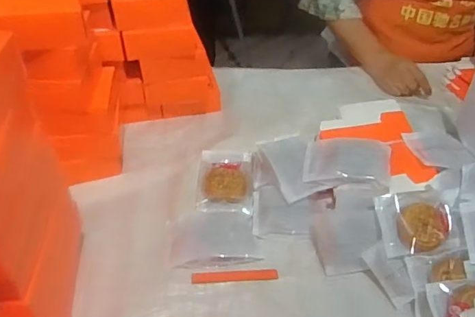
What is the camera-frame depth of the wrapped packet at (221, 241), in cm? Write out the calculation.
Edge pixels: (171, 250), (259, 243)
Real span across the line of sight ≈ 12.5 cm
Span in pixels = √((259 - 171)² + (250 - 243)²) = 88 px
Focal length ≈ 460 px
Depth = focal length × real span / span in pixels = 460 × 12.5 / 88 = 65.3 cm
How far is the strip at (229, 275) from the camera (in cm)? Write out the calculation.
Edge pixels: (190, 279), (278, 274)
Real span across the line of sight ≈ 12.2 cm
Span in pixels = √((278 - 190)² + (279 - 274)²) = 88 px
Depth = focal length × real span / span in pixels = 460 × 12.2 / 88 = 63.8 cm
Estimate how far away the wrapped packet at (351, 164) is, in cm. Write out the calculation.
Edge pixels: (303, 166), (389, 164)
Real span across the line of sight ≈ 13.7 cm
Span in pixels = √((389 - 303)² + (166 - 164)²) = 86 px
Depth = focal length × real span / span in pixels = 460 × 13.7 / 86 = 73.3 cm
